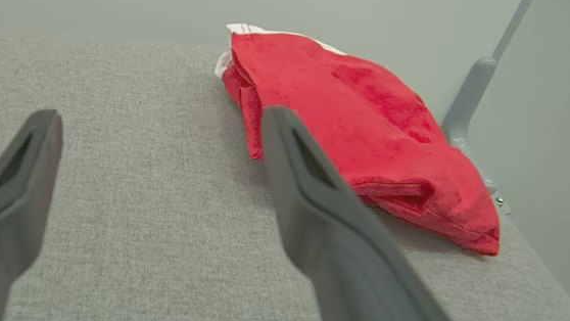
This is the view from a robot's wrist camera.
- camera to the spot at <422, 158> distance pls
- 0.318 m
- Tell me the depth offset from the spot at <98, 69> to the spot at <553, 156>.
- 1.253 m
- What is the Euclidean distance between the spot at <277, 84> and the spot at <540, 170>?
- 1.396 m
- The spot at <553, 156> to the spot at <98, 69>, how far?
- 1.516 m
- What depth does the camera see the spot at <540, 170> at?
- 1.556 m
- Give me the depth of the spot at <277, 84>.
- 0.324 m
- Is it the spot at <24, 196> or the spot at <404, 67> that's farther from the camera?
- The spot at <404, 67>
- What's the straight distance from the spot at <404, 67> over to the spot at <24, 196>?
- 0.923 m
